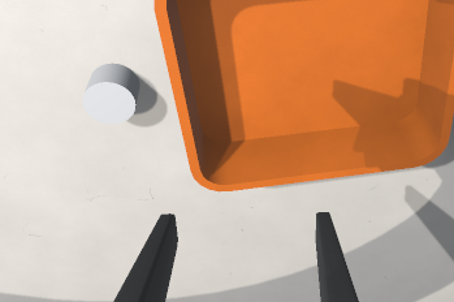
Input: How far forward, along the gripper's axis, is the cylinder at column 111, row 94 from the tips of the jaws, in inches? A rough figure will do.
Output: About 6 in.
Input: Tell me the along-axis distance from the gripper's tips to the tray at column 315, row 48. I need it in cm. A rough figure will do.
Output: About 19 cm.
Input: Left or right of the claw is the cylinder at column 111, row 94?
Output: Left.
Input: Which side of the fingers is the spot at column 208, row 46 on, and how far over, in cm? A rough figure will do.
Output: 3 cm to the left.
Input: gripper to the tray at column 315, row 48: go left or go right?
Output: Right.
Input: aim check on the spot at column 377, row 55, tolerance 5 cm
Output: No.
